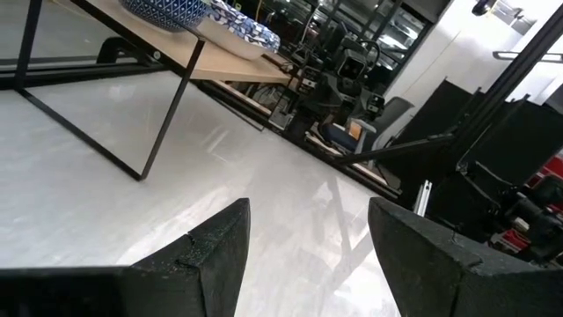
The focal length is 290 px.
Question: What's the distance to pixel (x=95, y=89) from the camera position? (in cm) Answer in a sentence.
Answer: In this image, the depth of pixel (x=95, y=89) is roughly 44.9 centimetres.

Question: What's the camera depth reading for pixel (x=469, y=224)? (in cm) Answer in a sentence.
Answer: The scene depth at pixel (x=469, y=224) is 87.2 centimetres.

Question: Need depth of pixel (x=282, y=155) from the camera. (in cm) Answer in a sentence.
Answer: Pixel (x=282, y=155) sits 66.3 centimetres from the camera.

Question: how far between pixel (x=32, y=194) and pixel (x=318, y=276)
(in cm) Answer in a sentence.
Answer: A straight line from pixel (x=32, y=194) to pixel (x=318, y=276) would be 31.1 centimetres long.

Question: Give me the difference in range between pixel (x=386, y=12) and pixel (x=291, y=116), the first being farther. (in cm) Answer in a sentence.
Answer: Relative to the camera, pixel (x=386, y=12) is deeper than pixel (x=291, y=116) by 408.3 centimetres.

